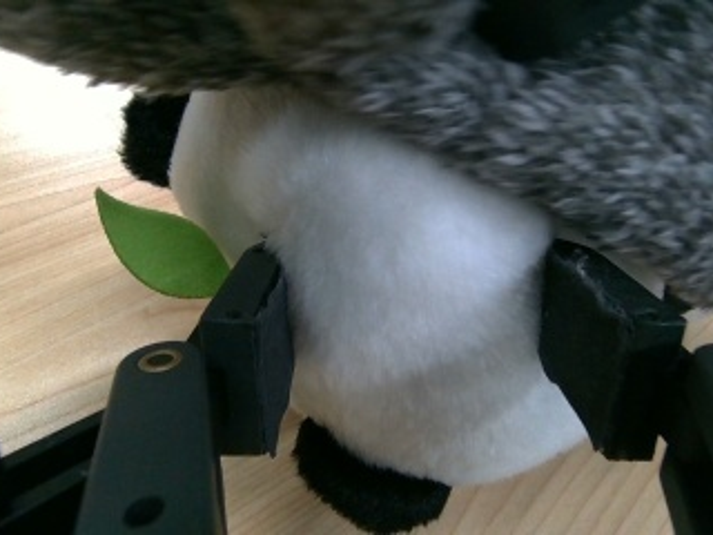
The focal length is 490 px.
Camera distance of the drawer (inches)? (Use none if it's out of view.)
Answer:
none
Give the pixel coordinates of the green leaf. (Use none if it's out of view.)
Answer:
x=163, y=250
